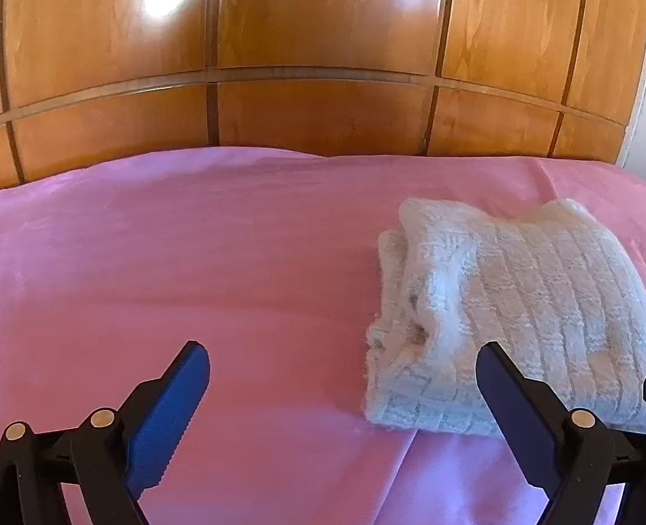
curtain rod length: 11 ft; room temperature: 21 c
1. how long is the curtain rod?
the curtain rod is 11 ft long.
2. Find the depth of the glossy wooden panelled wall at (287, 14). Give it in centimeters.
approximately 44.8 cm
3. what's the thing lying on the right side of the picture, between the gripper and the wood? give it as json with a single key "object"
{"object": "folded white knitted item"}
4. Which of these is closer to the viewer: the spot at (230, 505) or the spot at (281, 276)?
the spot at (230, 505)
5. Guess how far the spot at (137, 352) is from the lens. Give it in centimeters.
approximately 24.5 cm
6. In this image, which is closer: the pink bedspread at (145, 282) or the white knitted garment at (515, 316)?
the white knitted garment
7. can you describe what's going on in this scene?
a folded white cable-knit item is resting on a pink sheet or cover, with glossy wooden panels behind it. two dark gripper fingers reach in from the bottom corners, and nothing is held between them.
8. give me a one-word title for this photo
knitwear
